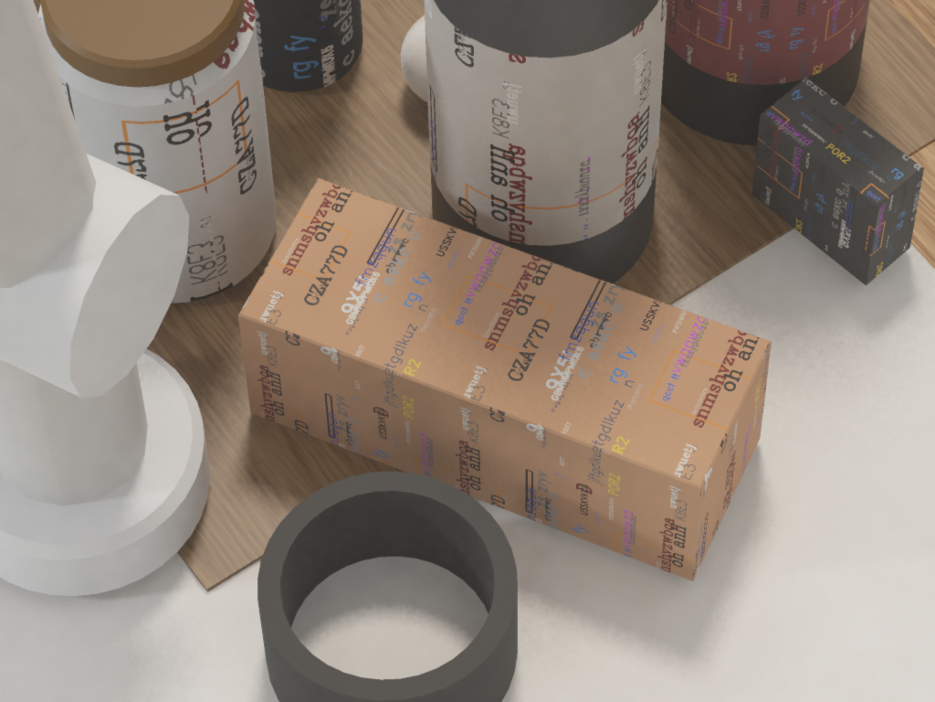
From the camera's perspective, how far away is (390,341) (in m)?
1.192

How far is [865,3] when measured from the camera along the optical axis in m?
1.286

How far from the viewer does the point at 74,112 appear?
1191mm

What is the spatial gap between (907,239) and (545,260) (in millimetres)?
161

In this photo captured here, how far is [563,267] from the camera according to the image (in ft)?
3.966

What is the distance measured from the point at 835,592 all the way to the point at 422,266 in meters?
0.194

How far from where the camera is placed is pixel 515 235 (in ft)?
4.088

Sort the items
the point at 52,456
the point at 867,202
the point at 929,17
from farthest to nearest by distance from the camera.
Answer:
the point at 929,17
the point at 867,202
the point at 52,456

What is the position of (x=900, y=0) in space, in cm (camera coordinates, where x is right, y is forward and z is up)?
(33.3, 253.1, 26.9)

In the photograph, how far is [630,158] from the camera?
1.225 metres

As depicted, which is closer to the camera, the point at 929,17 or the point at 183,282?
the point at 183,282

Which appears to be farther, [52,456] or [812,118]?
[812,118]

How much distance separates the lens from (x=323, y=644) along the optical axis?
1205mm

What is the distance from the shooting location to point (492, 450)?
1199 mm

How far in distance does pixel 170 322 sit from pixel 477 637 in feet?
0.681

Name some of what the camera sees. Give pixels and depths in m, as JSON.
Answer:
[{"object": "box", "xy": [836, 181], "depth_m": 1.252}]

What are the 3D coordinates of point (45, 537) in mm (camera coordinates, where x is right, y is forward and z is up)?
(-153, 1188, -67)

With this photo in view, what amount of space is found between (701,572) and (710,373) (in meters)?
0.083
